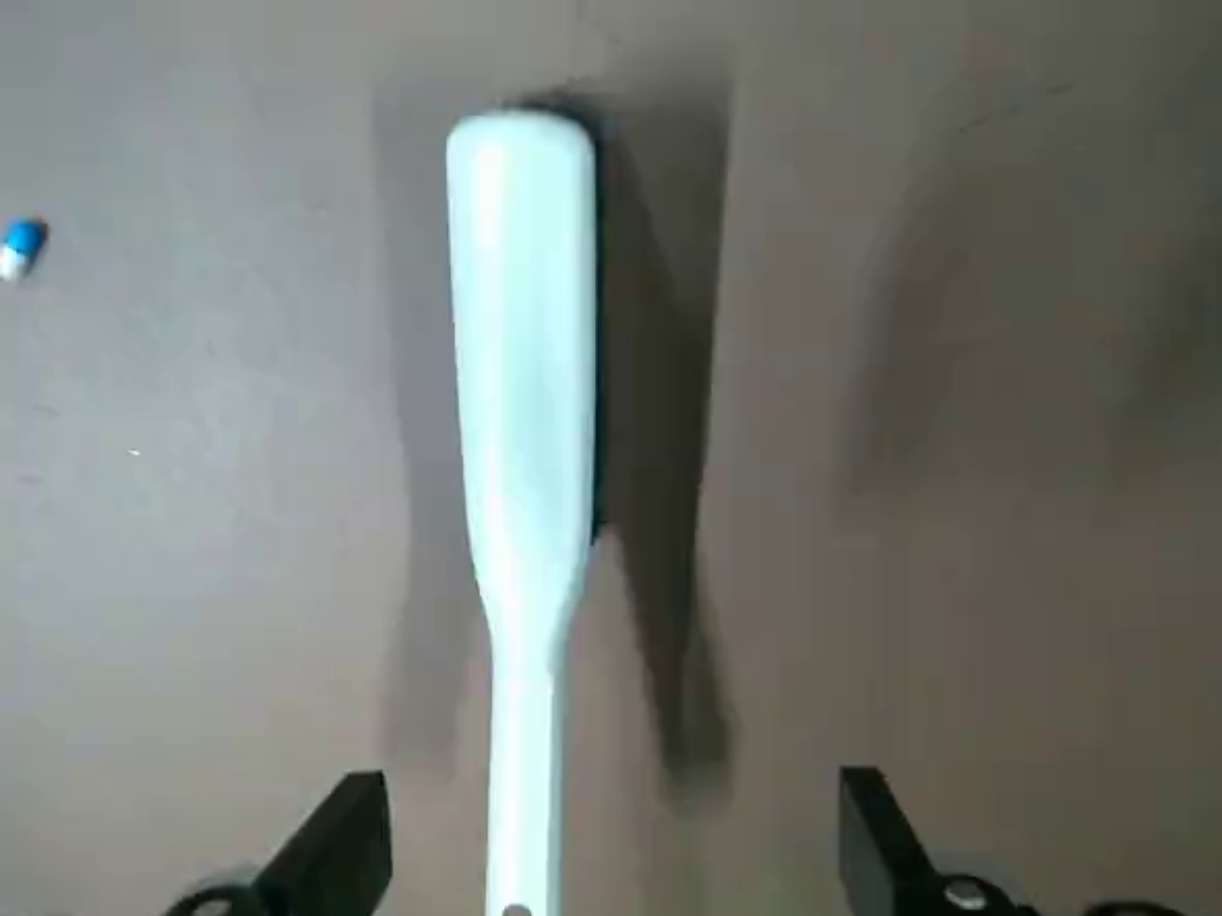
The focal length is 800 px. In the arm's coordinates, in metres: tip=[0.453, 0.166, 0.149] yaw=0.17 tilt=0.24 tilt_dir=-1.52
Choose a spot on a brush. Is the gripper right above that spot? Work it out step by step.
Brush: at (520, 412)
Where the gripper would land: (653, 509)
Error right in the image ~ -0.035 m
Error up in the image ~ 0.050 m
Image right, in the arm's axes = (cos(yaw), sin(yaw)) = (cos(0.17), sin(0.17)) = (0.986, 0.169)
Image up, in the arm's axes = (-sin(yaw), cos(yaw)) = (-0.169, 0.986)
Move = error right * image right + error up * image up = -0.035 * (0.986, 0.169) + 0.050 * (-0.169, 0.986) = (-0.043, 0.043) m
New position = tip + move = (0.453, 0.166) + (-0.043, 0.043) = (0.410, 0.209) m
Length of the move = sqrt((-0.043)**2 + 0.043**2) = 0.061 m
Lined up (within 0.02 m)? 0.061 >= 0.02, so no
